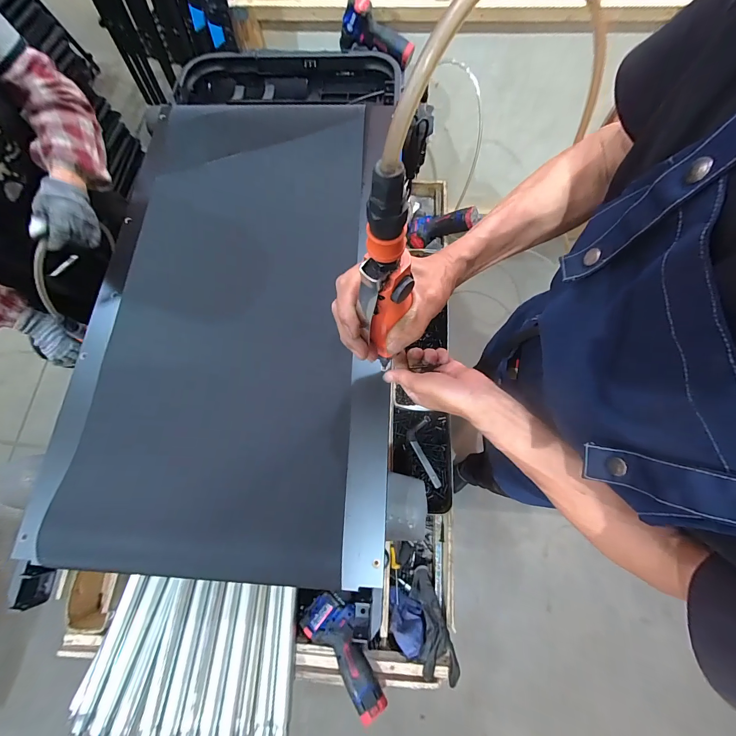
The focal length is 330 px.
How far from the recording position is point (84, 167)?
1.892ft

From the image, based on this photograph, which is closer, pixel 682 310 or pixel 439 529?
pixel 682 310

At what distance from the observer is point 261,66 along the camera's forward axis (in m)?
0.74

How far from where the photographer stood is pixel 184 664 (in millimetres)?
609

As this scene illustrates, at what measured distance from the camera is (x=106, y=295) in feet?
1.80

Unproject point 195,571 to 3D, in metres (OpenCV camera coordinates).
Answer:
(-0.218, 0.258, 0.419)

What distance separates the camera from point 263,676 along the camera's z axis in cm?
61.3

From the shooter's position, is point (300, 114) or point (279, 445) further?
point (300, 114)

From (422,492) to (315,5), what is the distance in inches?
49.75

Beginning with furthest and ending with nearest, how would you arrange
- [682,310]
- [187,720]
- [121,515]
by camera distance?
[187,720] → [121,515] → [682,310]

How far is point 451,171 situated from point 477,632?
178.3cm

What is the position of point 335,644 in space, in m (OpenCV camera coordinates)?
(-0.061, 0.512, 0.614)

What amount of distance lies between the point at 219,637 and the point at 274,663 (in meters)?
0.12

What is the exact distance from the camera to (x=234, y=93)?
76.5 cm

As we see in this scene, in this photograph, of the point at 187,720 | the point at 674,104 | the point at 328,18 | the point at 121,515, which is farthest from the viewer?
the point at 328,18

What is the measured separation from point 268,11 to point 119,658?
158.6 cm

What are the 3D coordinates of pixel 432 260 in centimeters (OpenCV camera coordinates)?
(6.4, -10.7, 32.9)

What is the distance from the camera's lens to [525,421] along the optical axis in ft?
1.23

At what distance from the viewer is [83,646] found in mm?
662

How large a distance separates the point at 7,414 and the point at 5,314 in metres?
1.28

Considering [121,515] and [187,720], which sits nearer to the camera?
[121,515]

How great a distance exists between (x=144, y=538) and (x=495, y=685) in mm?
1367

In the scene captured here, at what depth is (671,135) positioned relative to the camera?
0.774 ft
